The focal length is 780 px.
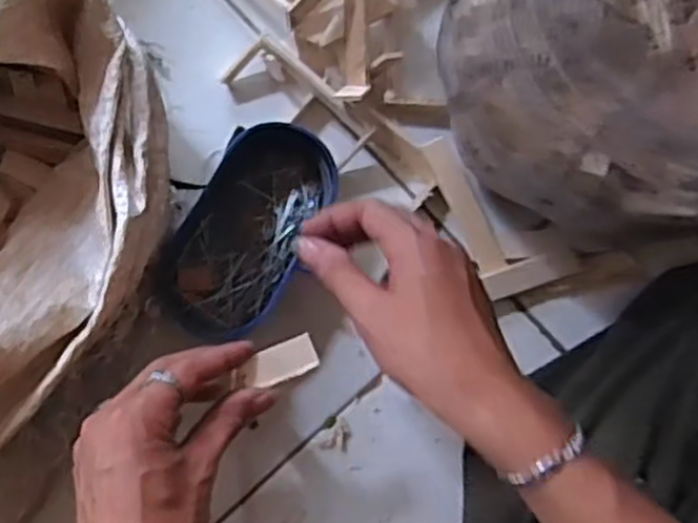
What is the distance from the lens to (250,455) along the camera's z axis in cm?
55.6

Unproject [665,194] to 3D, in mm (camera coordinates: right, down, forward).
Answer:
(170, -40, 487)

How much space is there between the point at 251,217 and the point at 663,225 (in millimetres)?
260

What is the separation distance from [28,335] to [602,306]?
0.404 m

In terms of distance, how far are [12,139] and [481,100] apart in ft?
1.054

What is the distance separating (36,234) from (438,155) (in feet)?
0.952

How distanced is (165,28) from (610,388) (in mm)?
393

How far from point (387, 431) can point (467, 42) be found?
0.886 ft

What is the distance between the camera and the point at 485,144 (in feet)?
1.741

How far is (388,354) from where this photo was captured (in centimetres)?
42.1

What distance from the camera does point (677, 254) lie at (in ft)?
2.121

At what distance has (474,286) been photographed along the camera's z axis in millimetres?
434

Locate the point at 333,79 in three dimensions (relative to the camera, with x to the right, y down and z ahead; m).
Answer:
(-0.014, -0.137, 0.590)

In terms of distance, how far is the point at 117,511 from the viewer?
37.8cm

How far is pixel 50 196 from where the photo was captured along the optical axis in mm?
496

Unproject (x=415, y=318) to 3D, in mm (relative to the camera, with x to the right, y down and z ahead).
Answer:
(30, 28, 417)

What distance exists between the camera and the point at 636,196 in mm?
497

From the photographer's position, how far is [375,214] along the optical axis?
1.492 ft
